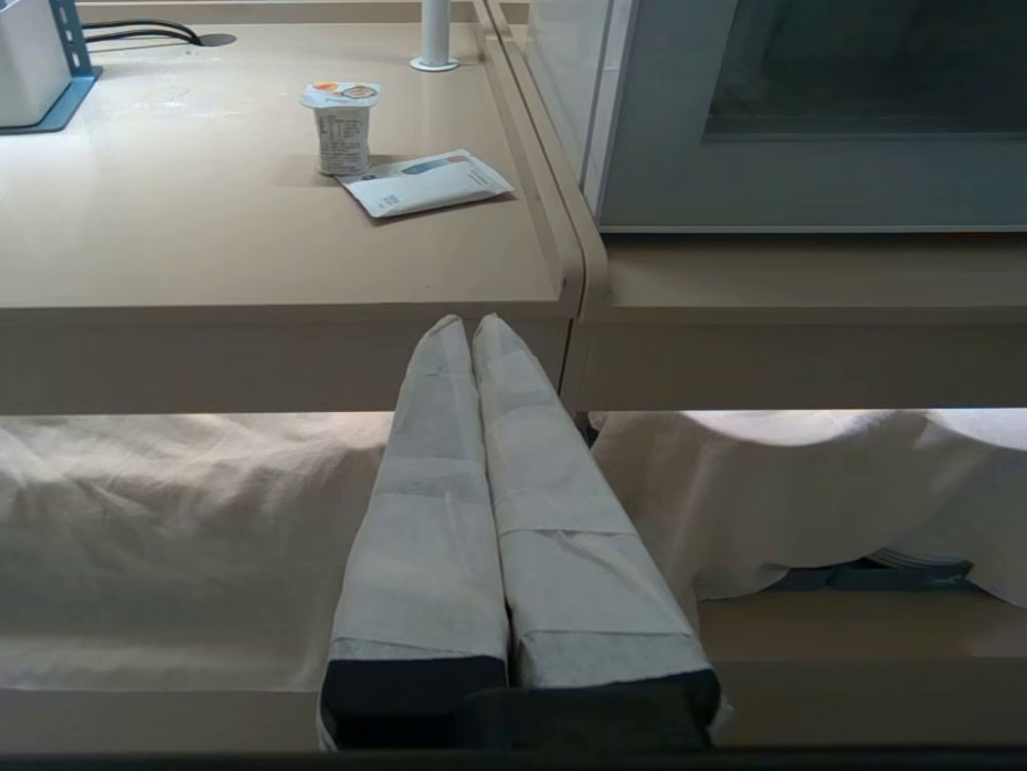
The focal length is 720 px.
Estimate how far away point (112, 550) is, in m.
0.79
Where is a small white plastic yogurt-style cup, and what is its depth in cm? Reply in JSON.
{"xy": [341, 101], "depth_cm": 57.4}
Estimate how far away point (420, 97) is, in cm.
76.1
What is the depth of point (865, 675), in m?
0.84
